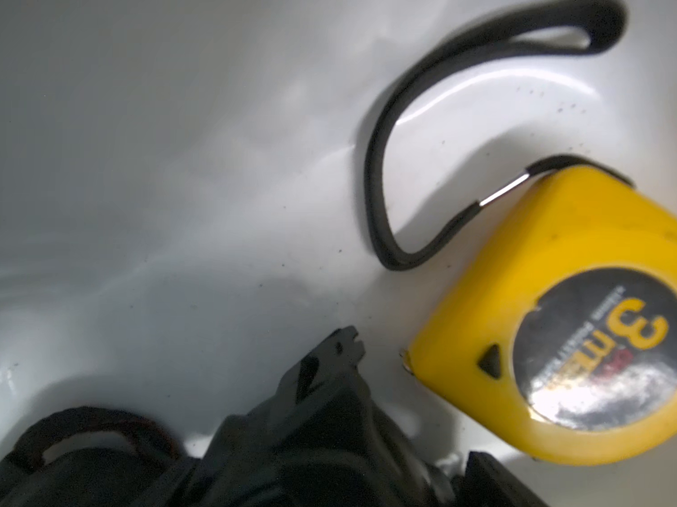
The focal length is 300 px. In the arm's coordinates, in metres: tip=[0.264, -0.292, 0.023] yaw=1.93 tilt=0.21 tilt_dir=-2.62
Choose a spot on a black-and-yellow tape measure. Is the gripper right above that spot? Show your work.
Black-and-yellow tape measure: at (577, 343)
Where the gripper would land: (333, 441)
Offset right in the picture ≈ 0.053 m
Offset up in the picture ≈ 0.046 m
Picture right, in the arm's axes = (cos(yaw), sin(yaw)) = (cos(1.93), sin(1.93)) = (-0.352, 0.936)
Picture up, in the arm's axes = (-sin(yaw), cos(yaw)) = (-0.936, -0.352)
Move = offset right × picture right + offset up × picture up = 0.053 × (-0.352, 0.936) + 0.046 × (-0.936, -0.352) = (-0.062, 0.033) m
New position = tip + move = (0.264, -0.292) + (-0.062, 0.033) = (0.202, -0.259) m
Length of the move = √((-0.062)² + 0.033²) = 0.070 m
Lined up (within 0.02 m)? 0.070 ≥ 0.02, so no
